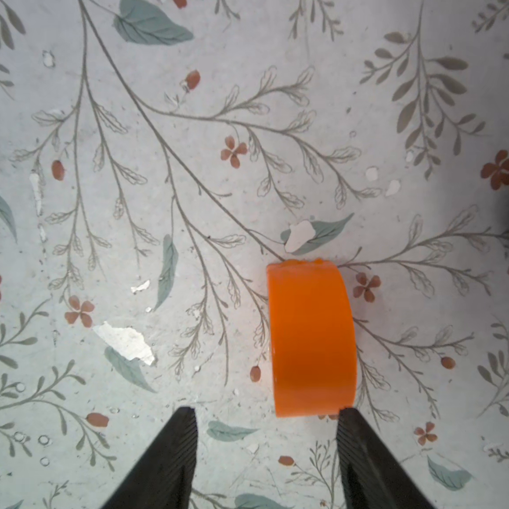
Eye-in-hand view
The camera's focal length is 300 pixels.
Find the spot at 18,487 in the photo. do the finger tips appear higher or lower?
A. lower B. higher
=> B
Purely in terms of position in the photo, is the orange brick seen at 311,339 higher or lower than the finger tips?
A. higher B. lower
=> A
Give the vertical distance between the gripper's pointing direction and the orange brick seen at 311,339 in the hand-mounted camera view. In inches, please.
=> 0.5 inches up
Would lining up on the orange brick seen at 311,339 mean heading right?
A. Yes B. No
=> A
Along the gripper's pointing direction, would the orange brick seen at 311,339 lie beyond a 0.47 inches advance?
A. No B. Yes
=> B
